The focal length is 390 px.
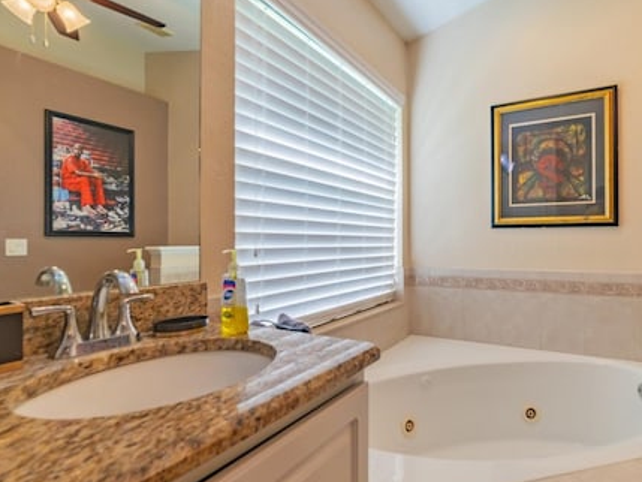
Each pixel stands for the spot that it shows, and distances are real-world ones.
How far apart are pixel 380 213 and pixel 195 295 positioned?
1410mm

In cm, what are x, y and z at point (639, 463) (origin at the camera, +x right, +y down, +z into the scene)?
(95, 66, 109)

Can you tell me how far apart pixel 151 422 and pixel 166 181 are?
0.74 meters

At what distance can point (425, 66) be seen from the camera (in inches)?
98.7

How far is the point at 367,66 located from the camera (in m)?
2.09

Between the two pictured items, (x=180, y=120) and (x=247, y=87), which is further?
(x=247, y=87)

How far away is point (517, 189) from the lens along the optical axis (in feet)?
7.11

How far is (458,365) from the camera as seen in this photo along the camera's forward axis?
1.97 m

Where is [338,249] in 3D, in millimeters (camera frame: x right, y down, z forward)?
(100, 40, 1965)

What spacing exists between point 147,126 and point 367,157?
1.32 metres

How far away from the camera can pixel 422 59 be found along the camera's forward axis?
2520 mm

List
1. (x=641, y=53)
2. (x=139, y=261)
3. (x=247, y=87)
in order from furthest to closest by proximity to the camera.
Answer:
1. (x=641, y=53)
2. (x=247, y=87)
3. (x=139, y=261)

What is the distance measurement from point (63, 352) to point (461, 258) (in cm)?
206

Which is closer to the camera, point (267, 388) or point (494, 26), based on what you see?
point (267, 388)

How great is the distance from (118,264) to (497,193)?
197 centimetres

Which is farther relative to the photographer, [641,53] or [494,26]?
[494,26]

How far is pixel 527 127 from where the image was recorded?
6.99ft

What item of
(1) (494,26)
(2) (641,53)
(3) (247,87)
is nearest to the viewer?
(3) (247,87)

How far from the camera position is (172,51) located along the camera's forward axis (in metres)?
1.16

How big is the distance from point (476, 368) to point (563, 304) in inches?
24.4

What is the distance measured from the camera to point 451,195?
7.88ft

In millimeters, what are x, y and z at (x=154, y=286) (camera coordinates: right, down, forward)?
(-436, 121, 1100)

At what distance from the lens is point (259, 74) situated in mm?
1473
